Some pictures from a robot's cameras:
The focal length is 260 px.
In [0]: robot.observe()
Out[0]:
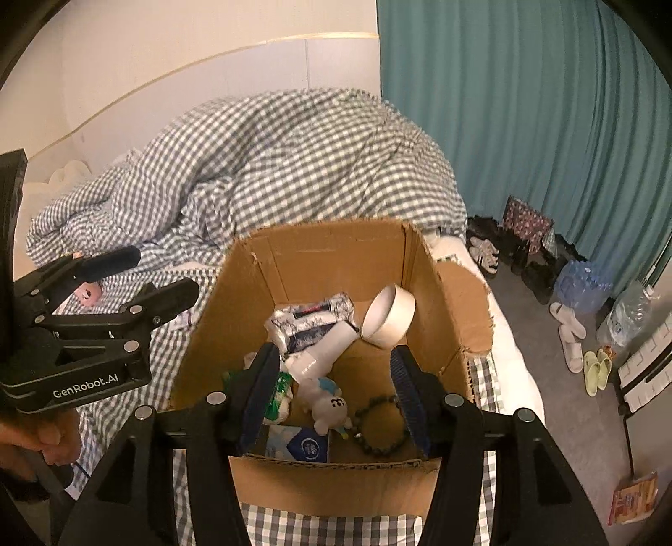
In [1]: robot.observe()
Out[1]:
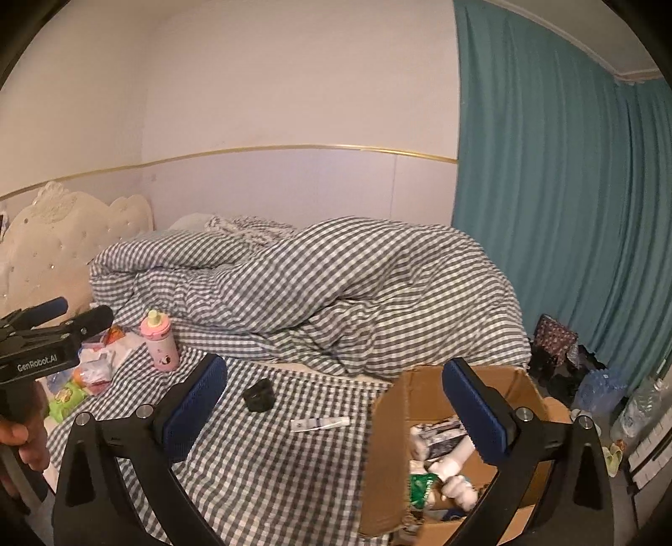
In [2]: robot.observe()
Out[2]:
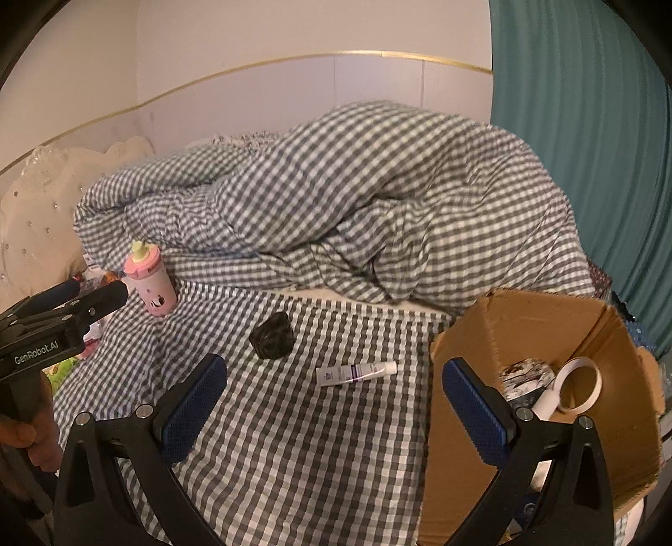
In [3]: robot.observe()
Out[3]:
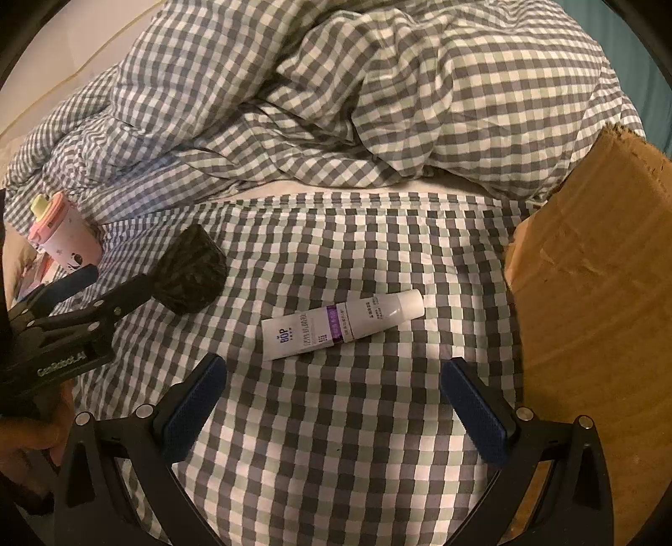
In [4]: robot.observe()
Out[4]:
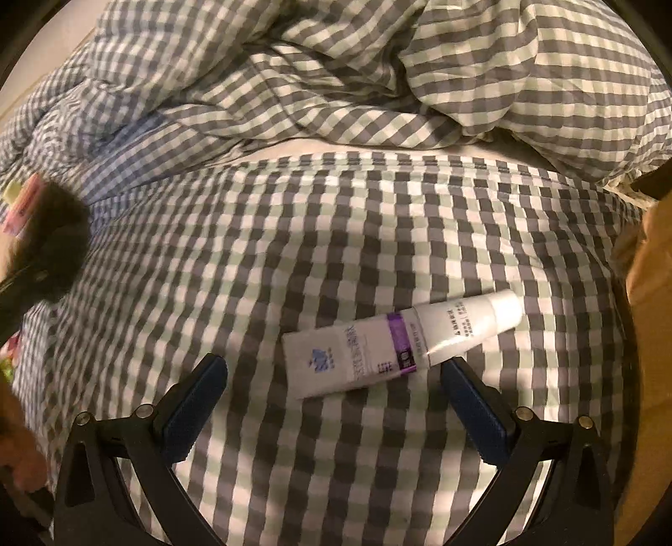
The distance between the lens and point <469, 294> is 0.122 meters.
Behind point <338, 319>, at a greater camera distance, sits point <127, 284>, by 0.036 meters.
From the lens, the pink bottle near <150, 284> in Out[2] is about 0.418 meters away.
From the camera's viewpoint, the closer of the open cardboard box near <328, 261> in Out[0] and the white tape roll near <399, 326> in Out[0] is the white tape roll.
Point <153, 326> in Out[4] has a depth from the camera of 0.140 meters.
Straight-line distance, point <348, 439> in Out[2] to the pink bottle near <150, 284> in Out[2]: 0.448 meters.
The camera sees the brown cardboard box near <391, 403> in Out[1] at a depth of 0.387 meters.
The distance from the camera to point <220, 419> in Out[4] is 0.109 meters.
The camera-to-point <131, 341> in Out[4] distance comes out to 0.137 meters.
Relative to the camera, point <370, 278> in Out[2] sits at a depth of 0.499 meters.
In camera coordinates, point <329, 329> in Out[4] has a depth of 0.122 meters.
